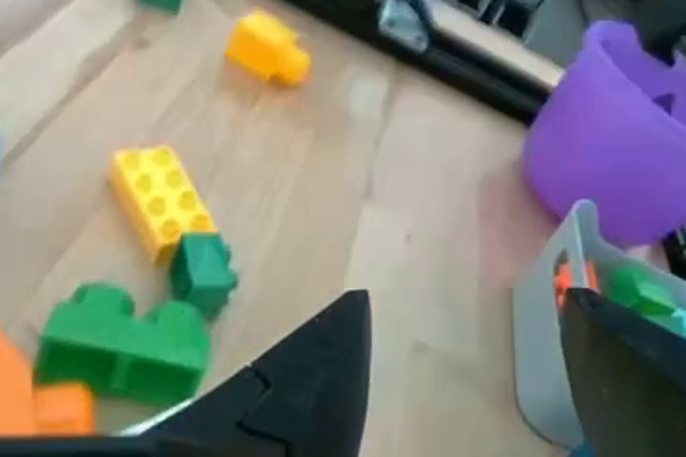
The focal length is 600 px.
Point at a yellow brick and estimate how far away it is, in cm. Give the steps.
Location: (149, 179)
Endpoints: (129, 215), (190, 181)
Apparent size = sqrt((190 - 129)^2 + (215 - 181)^2) = 70 px
Physical size ≈ 3.6 cm
Depth = focal length * physical size / apparent size = 600 * 3.6 / 70 = 30.9 cm
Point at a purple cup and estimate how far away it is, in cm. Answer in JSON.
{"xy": [623, 143], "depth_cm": 44.1}
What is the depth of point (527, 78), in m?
0.640
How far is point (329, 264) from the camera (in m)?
0.364
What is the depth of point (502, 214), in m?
0.487
